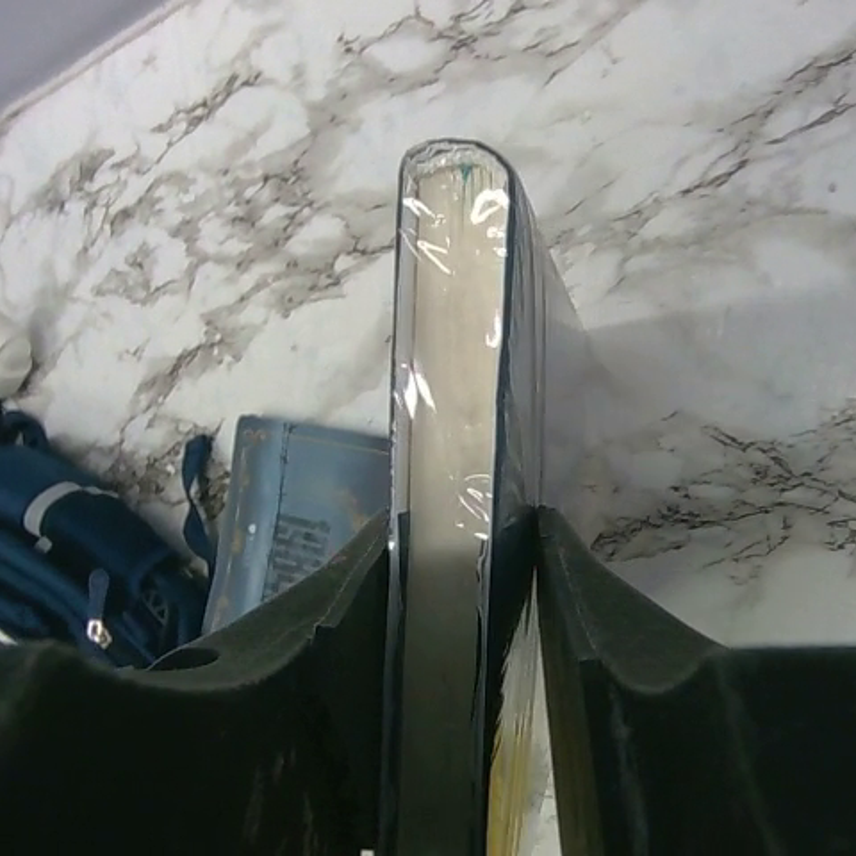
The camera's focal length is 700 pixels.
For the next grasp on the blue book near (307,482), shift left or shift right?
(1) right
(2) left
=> (2)
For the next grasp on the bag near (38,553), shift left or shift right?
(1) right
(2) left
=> (2)
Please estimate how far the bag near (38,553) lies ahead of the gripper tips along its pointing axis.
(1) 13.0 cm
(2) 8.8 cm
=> (1)
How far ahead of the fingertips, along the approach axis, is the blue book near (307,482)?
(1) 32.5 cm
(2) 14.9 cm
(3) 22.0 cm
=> (2)
